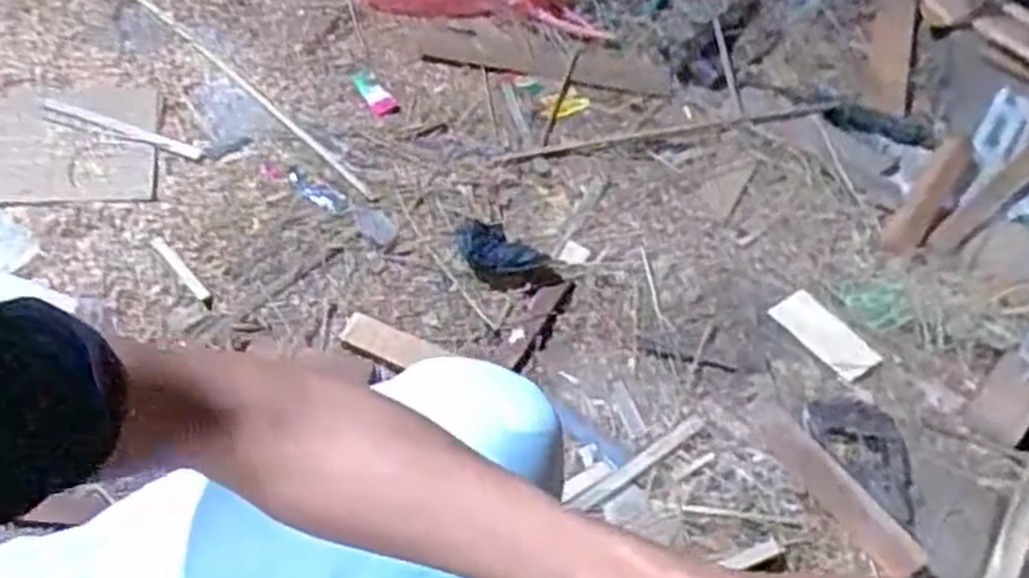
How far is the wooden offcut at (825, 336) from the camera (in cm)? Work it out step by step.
Edge pixels: (783, 299), (868, 373)
Real size: about 13.6 cm
Apparent size = sqrt((868 - 783)^2 + (373 - 299)^2) = 113 px
Focal length: about 870 px
Distance = focal length * real size / apparent size = 870 * 13.6 / 113 = 104.7 cm
